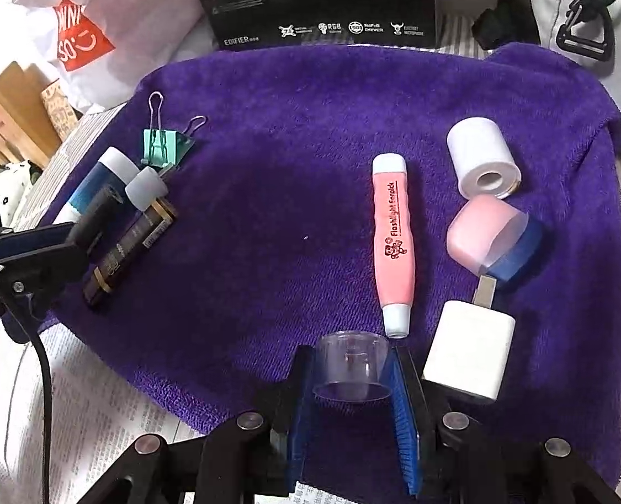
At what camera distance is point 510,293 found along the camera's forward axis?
0.394 feet

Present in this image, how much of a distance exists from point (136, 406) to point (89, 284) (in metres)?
0.08

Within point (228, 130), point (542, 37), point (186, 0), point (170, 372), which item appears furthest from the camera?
point (186, 0)

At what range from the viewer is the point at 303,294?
0.15 m

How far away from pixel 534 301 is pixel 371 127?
0.13m

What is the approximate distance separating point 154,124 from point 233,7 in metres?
0.13

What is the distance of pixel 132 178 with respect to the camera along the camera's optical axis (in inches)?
8.05

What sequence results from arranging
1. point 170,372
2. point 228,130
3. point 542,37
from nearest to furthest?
1. point 170,372
2. point 542,37
3. point 228,130

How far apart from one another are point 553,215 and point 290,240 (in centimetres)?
12.8

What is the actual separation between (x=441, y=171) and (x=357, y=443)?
131 mm

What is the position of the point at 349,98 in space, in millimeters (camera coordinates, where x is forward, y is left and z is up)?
(195, -22, 96)

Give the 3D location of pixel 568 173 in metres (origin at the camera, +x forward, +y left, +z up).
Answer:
(0.127, -0.124, 0.041)

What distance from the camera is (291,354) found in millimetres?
135

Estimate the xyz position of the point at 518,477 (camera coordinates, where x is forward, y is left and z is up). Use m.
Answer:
(0.053, -0.046, -0.051)

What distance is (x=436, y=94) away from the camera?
0.554 ft

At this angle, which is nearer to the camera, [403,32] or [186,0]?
[403,32]

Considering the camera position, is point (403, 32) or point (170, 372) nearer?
point (170, 372)

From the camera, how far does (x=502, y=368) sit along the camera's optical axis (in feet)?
0.29

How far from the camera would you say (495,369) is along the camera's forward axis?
0.09 meters

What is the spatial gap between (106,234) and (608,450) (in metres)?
0.28

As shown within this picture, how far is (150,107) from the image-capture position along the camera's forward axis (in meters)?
0.24

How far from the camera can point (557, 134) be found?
13.4cm

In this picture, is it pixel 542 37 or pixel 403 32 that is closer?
pixel 542 37
